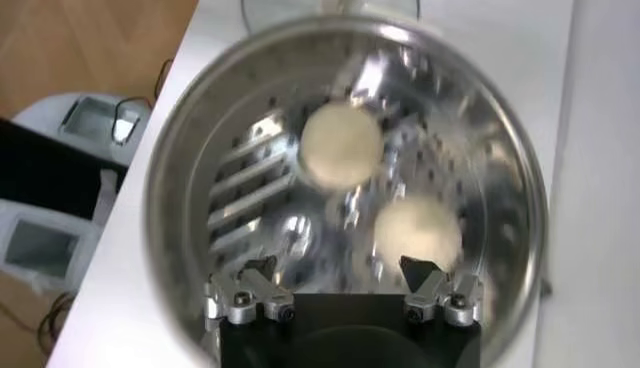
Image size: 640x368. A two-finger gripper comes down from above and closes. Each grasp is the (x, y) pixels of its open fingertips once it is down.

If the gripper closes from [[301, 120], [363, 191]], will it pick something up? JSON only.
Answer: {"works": true}

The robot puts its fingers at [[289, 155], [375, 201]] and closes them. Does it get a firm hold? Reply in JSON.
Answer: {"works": false, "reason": "slips"}

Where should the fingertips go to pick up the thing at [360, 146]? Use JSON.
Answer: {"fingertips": [[297, 128], [383, 170]]}

